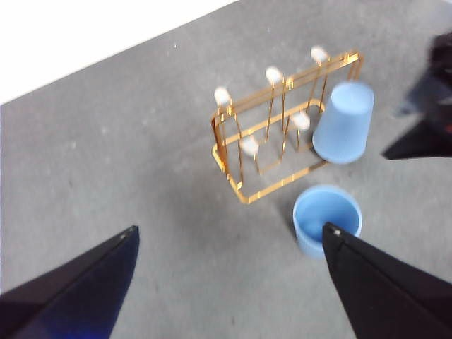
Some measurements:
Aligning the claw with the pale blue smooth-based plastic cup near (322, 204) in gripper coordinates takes 12.8cm right and 13.1cm down.
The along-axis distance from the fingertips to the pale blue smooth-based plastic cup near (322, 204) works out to 28.9cm.
